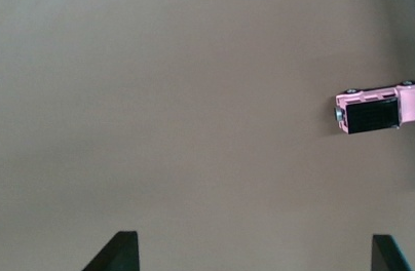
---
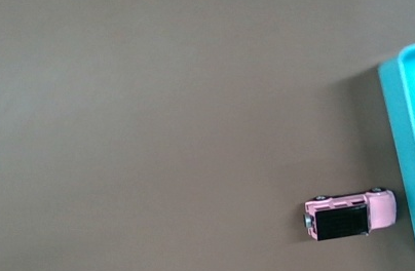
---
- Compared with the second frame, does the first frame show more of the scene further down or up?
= down
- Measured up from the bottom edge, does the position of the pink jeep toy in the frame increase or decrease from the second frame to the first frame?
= increase
